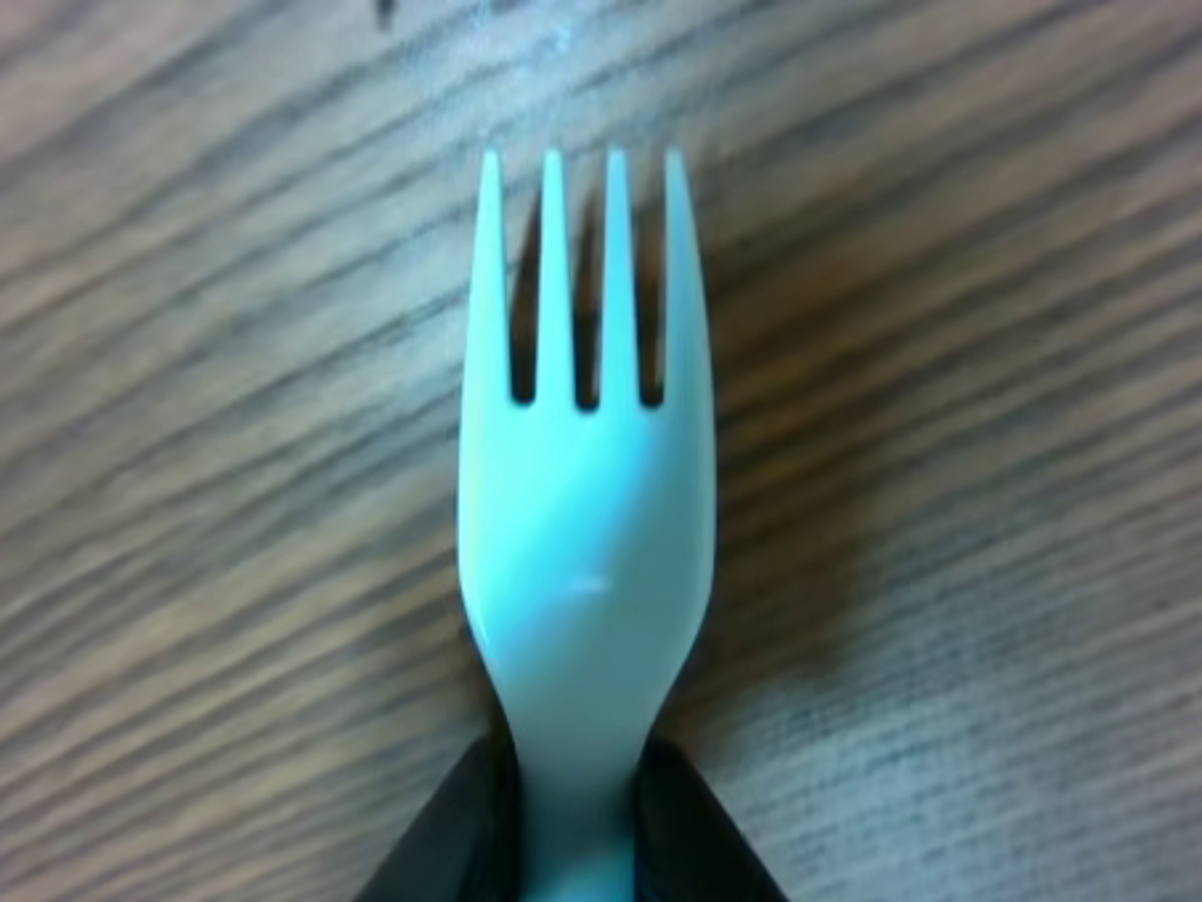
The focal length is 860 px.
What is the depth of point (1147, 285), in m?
0.082
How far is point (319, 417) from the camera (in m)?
0.093
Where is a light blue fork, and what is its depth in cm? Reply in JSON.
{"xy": [585, 481], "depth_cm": 8.4}
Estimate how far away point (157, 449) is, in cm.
9.6
